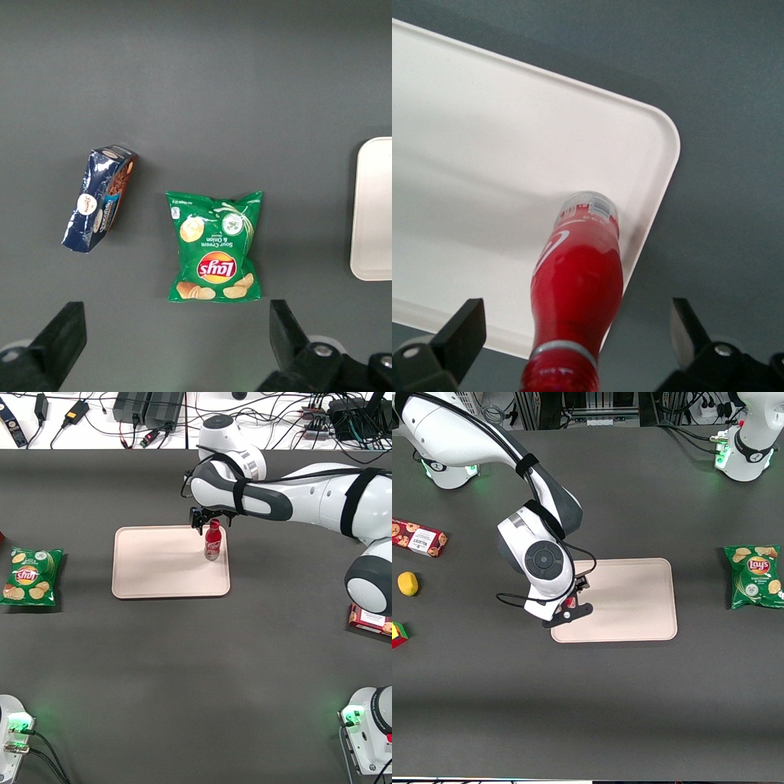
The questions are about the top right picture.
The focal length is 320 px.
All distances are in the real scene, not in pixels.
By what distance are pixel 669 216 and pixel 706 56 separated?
13.4cm

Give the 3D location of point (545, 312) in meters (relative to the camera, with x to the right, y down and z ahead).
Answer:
(-0.019, 0.051, 0.139)

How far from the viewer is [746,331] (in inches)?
12.34

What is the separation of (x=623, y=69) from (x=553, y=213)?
0.439ft

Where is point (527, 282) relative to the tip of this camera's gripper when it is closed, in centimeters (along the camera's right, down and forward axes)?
(-5.1, 2.9, 14.6)

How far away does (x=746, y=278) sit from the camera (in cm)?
29.6

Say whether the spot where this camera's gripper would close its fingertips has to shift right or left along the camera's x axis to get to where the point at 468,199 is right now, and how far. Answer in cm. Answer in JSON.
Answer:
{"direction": "left", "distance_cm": 9.9}

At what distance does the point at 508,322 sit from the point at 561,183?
0.154 meters

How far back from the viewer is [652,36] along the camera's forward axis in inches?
9.44

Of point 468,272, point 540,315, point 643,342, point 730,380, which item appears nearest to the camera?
point 730,380

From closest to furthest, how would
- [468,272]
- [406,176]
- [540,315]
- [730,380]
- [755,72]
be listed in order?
[730,380] → [540,315] → [755,72] → [406,176] → [468,272]

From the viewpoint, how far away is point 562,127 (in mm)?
260

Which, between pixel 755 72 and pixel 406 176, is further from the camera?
pixel 406 176

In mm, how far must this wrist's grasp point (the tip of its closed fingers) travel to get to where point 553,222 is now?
134

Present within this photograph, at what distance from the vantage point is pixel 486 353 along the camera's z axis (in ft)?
1.078

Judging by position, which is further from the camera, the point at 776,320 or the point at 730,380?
the point at 776,320

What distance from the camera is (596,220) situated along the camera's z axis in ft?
0.689

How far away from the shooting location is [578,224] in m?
0.195

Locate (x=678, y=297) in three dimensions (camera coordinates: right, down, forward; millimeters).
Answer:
(89, 98, 304)

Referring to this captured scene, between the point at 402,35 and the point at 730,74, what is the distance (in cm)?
25.8

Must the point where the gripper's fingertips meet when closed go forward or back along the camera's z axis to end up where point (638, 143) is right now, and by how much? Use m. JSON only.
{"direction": "forward", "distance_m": 0.107}

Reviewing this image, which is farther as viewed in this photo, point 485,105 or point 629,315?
point 629,315

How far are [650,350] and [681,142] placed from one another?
0.215 m

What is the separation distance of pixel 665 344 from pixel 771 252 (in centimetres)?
14.0

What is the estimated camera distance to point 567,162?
26.8 centimetres

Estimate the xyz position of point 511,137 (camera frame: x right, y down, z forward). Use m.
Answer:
(-0.063, -0.049, 0.263)

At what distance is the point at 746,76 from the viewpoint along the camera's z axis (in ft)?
0.806
